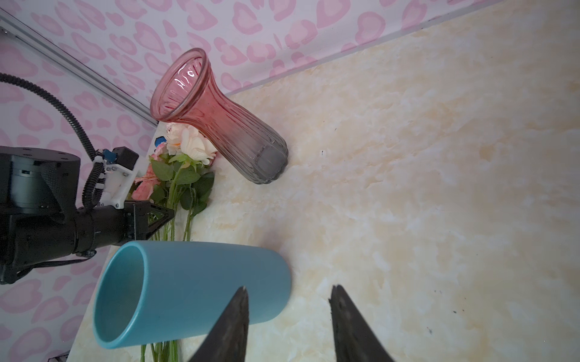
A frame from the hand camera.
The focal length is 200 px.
**Question:** So how far away from us is point (479,267) in this picture?
A) 103 cm B) 219 cm C) 48 cm D) 22 cm
**Answer:** D) 22 cm

**Question:** Quick one: depth of point (513,277)?
A) 21 cm B) 41 cm
**Answer:** A) 21 cm

**Question:** So is point (271,348) further from the camera than 13 cm, would you say?
A) No B) Yes
**Answer:** B) Yes

**Question:** Guess how far point (502,182) is from the lens.
A) 13 cm B) 24 cm
**Answer:** B) 24 cm

**Question:** Say whether point (267,133) sits closer to the lens than point (300,46) does.
A) No B) Yes
**Answer:** B) Yes

